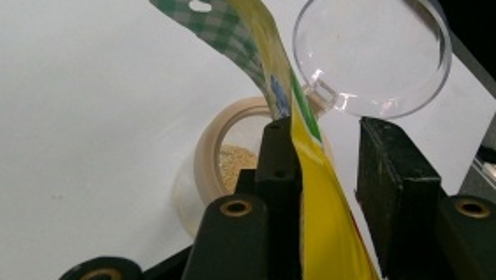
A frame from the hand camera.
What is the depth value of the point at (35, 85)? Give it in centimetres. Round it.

27 cm

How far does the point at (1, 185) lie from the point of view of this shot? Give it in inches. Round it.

10 in

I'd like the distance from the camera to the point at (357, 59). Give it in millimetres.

201 mm

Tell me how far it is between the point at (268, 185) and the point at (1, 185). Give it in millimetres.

228 mm

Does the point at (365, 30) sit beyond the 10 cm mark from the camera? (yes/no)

yes

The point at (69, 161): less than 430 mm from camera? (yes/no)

yes

